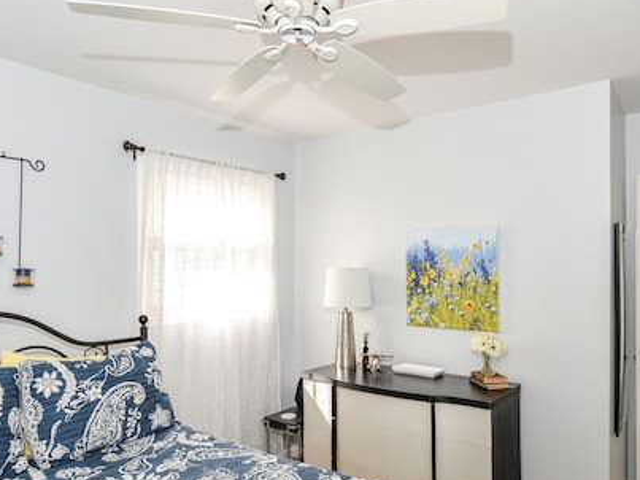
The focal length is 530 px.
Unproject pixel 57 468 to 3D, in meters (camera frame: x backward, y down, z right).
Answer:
(-2.26, 0.94, -1.07)

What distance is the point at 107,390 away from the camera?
8.18 ft

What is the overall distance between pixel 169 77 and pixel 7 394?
5.76 feet

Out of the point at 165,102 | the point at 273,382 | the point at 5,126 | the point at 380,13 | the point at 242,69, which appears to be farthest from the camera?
the point at 273,382

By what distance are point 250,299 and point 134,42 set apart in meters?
1.99

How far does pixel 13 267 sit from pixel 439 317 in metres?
2.51

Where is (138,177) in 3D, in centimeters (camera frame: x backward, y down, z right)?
(-336, -38, -110)

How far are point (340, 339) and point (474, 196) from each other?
4.41 ft

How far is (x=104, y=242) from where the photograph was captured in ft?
10.5

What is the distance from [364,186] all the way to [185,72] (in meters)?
1.61

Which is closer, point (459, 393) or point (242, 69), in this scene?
point (242, 69)

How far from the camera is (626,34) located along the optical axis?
7.56 ft

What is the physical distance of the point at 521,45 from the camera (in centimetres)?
245

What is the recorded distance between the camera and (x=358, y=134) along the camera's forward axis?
4.07 meters

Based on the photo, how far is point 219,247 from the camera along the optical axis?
148 inches

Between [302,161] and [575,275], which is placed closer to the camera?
[575,275]

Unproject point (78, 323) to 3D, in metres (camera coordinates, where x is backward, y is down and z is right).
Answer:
(-3.07, 0.47, -1.34)

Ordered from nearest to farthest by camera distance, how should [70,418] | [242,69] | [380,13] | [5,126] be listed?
[380,13]
[242,69]
[70,418]
[5,126]

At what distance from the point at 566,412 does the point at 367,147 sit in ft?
7.39

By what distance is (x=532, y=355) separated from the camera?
3188 millimetres

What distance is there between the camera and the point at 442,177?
3609 millimetres

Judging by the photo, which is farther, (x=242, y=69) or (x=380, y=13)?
(x=242, y=69)

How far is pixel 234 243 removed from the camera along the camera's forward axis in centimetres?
387
